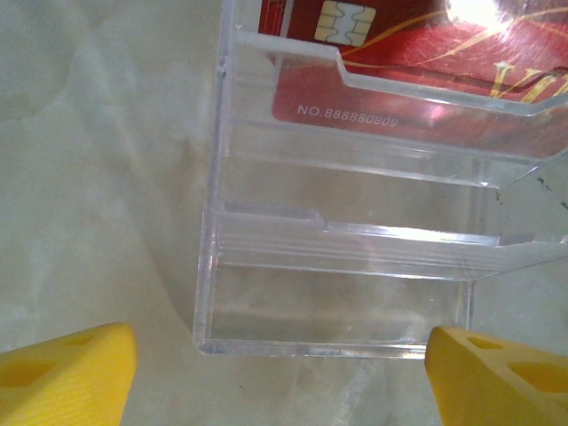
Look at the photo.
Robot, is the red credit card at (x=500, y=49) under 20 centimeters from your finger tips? yes
